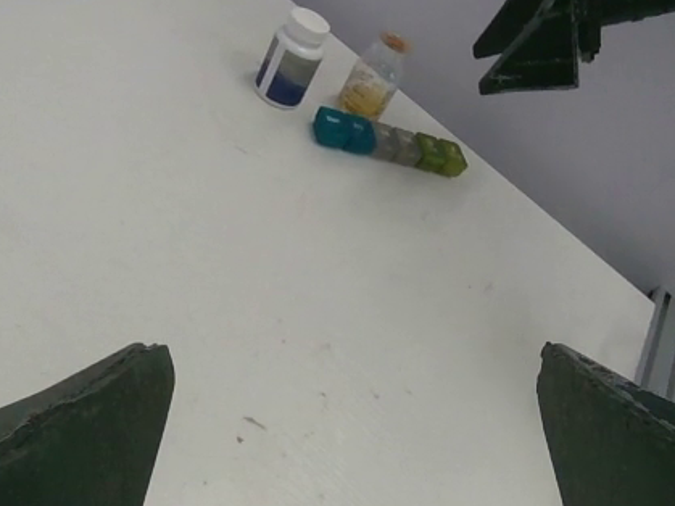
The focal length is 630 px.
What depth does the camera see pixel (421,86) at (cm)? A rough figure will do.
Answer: About 82 centimeters
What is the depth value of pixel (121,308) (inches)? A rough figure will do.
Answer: About 16 inches
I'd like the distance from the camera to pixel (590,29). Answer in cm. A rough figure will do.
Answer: About 51 centimeters
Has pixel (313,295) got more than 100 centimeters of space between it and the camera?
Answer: Nope
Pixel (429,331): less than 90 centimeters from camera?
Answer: Yep
